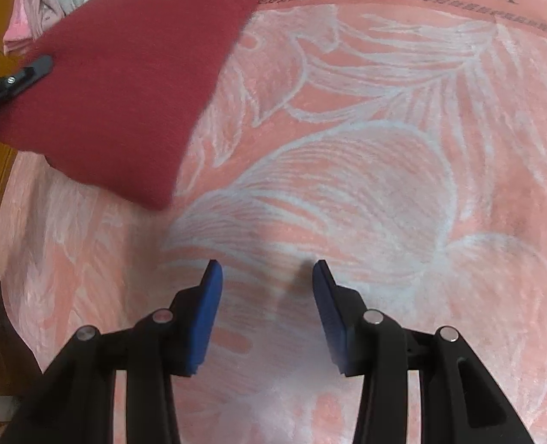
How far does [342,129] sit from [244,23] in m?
0.15

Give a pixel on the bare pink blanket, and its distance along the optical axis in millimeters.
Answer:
[394, 179], 122 millimeters

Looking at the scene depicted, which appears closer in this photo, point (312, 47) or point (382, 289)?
point (382, 289)

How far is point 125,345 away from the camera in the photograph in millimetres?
71

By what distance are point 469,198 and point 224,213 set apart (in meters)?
0.14

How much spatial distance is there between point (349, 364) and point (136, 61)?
19.9cm

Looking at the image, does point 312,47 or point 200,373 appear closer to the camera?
point 200,373

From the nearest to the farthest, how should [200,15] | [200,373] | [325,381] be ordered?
[325,381], [200,373], [200,15]

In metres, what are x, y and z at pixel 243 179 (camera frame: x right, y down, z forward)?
(-0.018, -0.025, 0.154)

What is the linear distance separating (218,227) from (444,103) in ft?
0.50

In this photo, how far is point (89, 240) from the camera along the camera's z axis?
0.666 ft

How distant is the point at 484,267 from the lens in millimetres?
95

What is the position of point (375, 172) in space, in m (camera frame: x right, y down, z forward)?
(0.052, -0.025, 0.126)

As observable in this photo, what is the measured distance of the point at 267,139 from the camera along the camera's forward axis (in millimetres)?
154

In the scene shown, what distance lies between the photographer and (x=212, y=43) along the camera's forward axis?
6.48 inches

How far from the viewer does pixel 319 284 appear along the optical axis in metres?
0.11

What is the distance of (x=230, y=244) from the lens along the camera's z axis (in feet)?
0.47

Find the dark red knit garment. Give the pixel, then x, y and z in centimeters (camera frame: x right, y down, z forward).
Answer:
(145, 63), at (-8.6, -10.5, 13.8)

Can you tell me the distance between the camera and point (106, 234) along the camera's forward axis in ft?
0.63
